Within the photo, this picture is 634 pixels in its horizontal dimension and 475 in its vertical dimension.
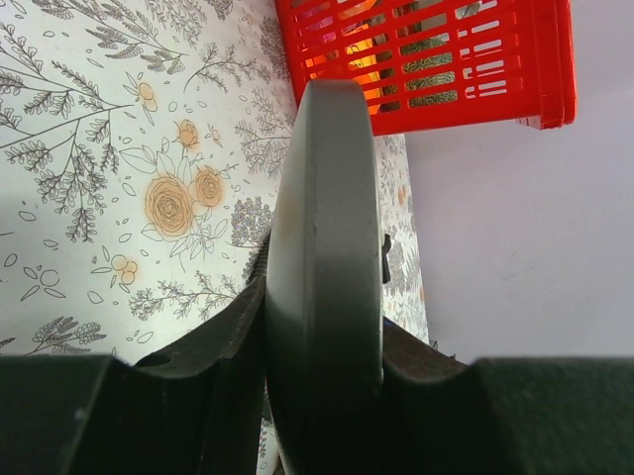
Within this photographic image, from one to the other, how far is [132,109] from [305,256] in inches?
7.87

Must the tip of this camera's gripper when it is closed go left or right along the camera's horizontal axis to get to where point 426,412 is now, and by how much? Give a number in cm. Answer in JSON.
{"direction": "right", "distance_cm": 1.6}

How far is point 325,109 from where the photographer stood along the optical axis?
0.288 ft

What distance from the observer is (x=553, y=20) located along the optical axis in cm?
27.3

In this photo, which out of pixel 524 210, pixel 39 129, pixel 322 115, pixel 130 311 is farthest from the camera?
pixel 524 210

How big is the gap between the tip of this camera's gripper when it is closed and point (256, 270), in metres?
0.169

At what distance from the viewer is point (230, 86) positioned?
314 mm

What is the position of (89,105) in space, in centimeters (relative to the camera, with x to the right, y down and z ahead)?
(-11.5, -7.1, 20.2)

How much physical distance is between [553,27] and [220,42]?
0.247 metres

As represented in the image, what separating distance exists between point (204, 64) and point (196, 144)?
0.066 meters

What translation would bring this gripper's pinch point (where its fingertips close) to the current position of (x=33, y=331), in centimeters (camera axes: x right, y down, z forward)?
(-11.9, 2.1, 1.9)

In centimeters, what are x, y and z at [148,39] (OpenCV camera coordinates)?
(-10.1, -12.7, 24.2)

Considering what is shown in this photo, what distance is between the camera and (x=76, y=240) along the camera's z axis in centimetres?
19.0

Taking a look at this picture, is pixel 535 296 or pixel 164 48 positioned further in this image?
pixel 535 296

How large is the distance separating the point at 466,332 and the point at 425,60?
740 millimetres

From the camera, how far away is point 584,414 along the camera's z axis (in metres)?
0.032

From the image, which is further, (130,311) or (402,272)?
(402,272)

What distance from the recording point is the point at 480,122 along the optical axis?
1.071 feet

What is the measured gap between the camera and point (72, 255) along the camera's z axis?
0.187m

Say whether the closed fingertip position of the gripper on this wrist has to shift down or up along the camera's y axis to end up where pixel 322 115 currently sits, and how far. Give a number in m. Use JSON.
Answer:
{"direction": "up", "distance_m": 0.046}

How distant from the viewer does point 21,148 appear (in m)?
0.171

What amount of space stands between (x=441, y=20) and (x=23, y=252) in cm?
33.9

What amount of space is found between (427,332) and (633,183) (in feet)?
1.648

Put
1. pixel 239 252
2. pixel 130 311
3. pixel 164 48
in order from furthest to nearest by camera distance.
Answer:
pixel 239 252 → pixel 164 48 → pixel 130 311

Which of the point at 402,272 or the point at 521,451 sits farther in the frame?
the point at 402,272

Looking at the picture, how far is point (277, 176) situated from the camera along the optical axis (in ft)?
1.203

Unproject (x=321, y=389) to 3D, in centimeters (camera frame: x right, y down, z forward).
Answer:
(0.2, 2.7, 7.0)
